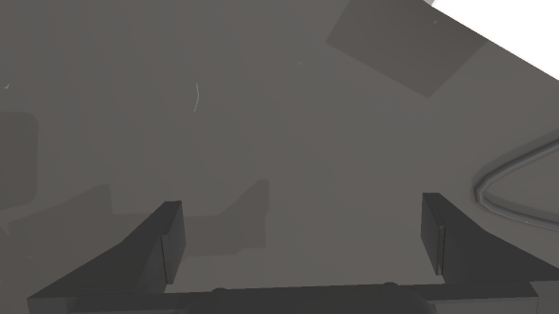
**Question:** pointing line of jaws within 1.5in of pixel 455,10
**Answer:** No

**Question:** What left-right and up-down translation of the end effector aligns it with pixel 114,26, leaving depth alone, in inches? Leave out the unit. Positive means left and down.
**Answer:** [3.3, -1.5]

**Question:** Report fingertip-to-pixel 261,166 range. Answer in inches. Leave out the unit.
**Answer:** 4.6

**Question:** In the direction the fingers point, how far is pixel 114,26 ahead of the jaws, in inches? Leave out the unit.
**Answer:** 4.2

